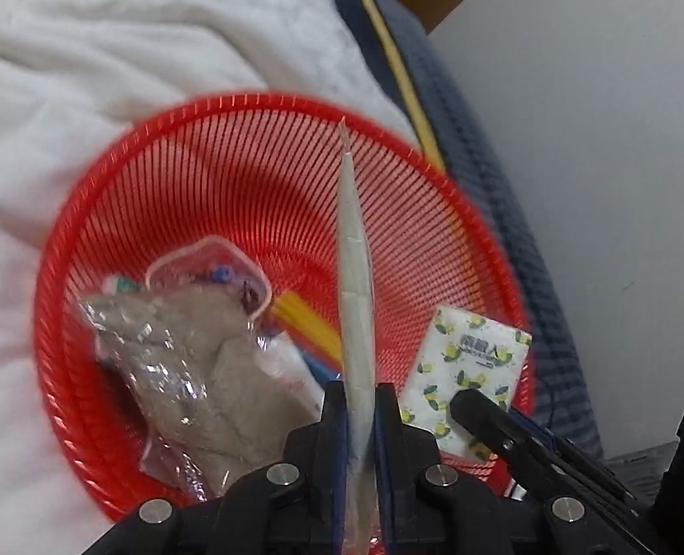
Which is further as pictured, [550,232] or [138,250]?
[550,232]

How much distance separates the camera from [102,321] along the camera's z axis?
169 mm

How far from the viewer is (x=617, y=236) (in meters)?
1.058

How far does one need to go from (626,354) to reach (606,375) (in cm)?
9.9

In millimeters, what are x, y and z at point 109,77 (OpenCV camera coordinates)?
(-182, -157, 256)

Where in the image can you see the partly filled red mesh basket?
(243, 173)

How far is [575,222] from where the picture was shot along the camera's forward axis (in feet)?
3.860

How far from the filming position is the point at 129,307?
18.0 centimetres

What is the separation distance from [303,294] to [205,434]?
180 mm

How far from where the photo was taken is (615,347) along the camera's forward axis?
3.475 feet

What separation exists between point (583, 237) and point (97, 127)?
4.320 ft

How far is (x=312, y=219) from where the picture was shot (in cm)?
36.4

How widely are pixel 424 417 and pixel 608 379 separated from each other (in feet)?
3.964

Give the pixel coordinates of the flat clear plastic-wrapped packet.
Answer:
(354,287)

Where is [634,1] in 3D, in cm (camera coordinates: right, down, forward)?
(97.2, -94.4, 87.9)

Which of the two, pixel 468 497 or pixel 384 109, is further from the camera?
pixel 384 109

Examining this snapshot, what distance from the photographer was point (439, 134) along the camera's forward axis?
838 mm

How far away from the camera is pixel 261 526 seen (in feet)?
0.201

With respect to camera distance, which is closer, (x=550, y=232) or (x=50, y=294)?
(x=50, y=294)
